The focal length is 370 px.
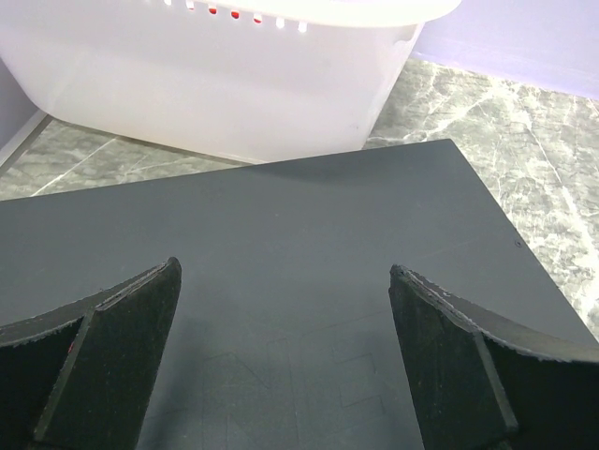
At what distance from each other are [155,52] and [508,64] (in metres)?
0.403

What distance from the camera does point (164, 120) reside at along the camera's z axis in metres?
0.274

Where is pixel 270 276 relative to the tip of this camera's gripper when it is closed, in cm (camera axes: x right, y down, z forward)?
(-0.9, 1.0, 5.8)

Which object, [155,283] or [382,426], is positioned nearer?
[155,283]

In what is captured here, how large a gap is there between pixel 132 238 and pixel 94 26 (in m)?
0.126

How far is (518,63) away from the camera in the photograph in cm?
42.4

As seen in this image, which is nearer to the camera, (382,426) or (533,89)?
(382,426)

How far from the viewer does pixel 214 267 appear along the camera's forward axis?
20.6cm

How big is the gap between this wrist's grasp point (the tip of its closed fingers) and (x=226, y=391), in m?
0.068

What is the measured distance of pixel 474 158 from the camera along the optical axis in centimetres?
35.0

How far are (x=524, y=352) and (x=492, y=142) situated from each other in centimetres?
35.6

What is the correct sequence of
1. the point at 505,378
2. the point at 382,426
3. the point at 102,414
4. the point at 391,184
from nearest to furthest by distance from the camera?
the point at 505,378 → the point at 102,414 → the point at 382,426 → the point at 391,184

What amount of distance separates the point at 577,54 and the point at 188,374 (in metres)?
0.506

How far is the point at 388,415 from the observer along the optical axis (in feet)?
0.565

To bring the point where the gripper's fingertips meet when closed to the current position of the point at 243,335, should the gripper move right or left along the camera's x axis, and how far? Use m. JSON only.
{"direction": "left", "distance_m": 0.022}

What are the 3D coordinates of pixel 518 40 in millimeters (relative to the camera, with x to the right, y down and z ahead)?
(246, -209, 406)

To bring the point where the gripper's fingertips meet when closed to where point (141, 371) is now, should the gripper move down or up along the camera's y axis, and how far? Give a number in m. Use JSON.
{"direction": "down", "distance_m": 0.028}

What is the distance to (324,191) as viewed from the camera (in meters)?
0.247

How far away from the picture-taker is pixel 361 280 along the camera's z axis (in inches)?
8.32

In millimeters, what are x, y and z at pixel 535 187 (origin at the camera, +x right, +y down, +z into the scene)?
(222, -38, 339)

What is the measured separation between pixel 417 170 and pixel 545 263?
132 millimetres

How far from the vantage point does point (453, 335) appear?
90 millimetres

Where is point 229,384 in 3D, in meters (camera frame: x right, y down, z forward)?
(-0.032, 0.074, 0.172)

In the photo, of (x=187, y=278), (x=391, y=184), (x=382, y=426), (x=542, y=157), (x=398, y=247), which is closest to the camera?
(x=382, y=426)

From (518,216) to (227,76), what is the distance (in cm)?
26.4

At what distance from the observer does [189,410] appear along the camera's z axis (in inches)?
6.46

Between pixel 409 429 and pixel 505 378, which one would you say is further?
pixel 409 429
